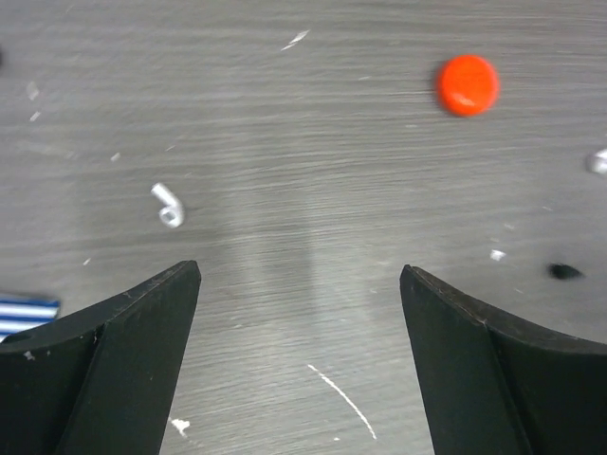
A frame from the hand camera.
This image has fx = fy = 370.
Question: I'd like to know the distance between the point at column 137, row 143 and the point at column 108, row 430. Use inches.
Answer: Close to 8.4 in.

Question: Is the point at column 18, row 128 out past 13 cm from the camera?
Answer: yes

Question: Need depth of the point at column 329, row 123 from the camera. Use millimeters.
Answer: Approximately 287 mm.

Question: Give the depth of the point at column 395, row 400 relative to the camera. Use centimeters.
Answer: Its depth is about 28.6 cm.

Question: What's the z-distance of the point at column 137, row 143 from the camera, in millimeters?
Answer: I'd estimate 255 mm.

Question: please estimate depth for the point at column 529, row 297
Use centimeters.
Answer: It's 31.8 cm away.

